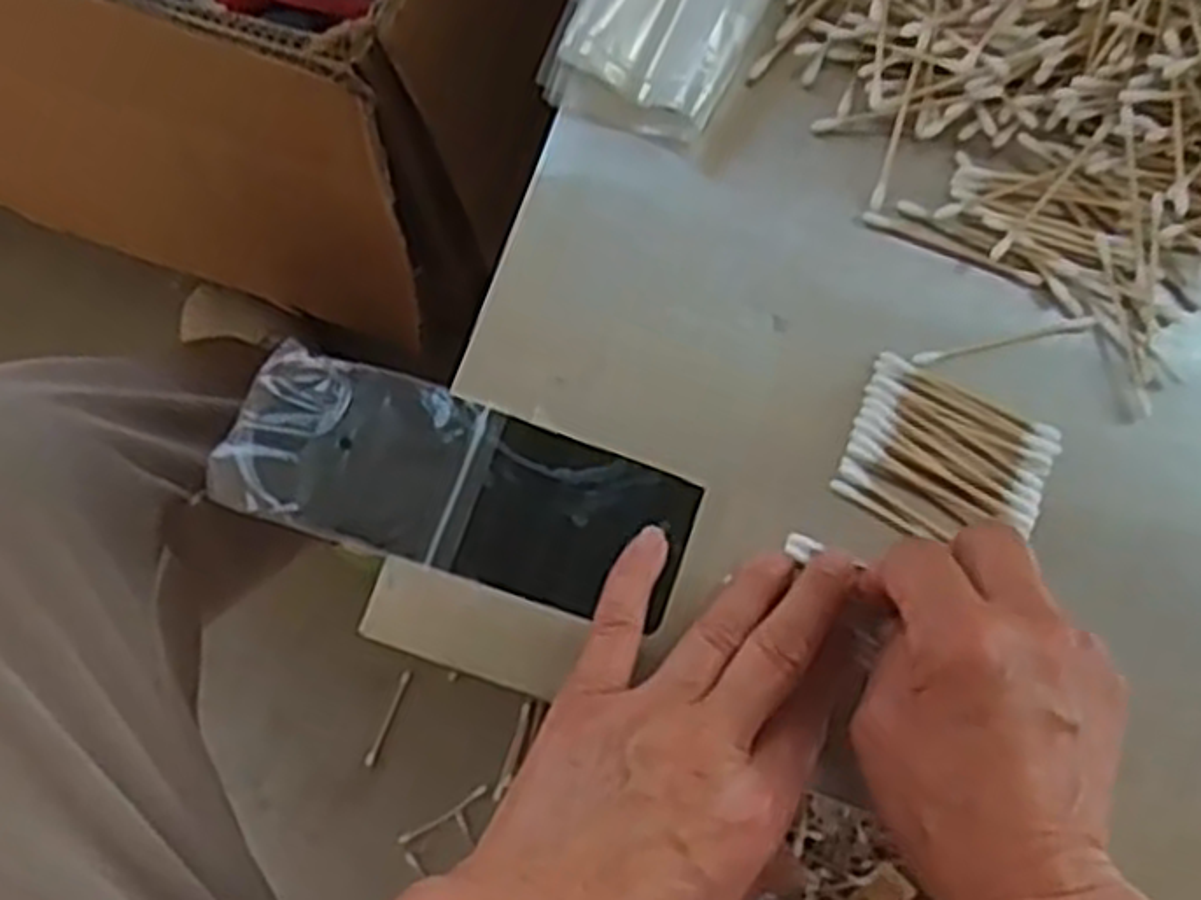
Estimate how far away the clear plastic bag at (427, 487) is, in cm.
45.3
